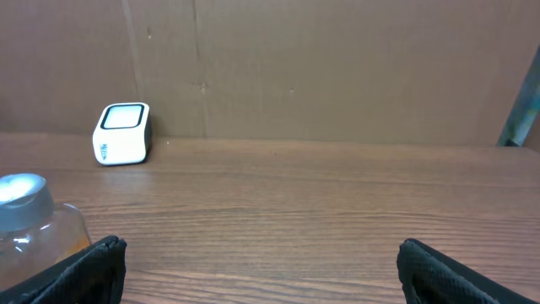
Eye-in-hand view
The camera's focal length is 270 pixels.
the silver cap left/right of gripper = left
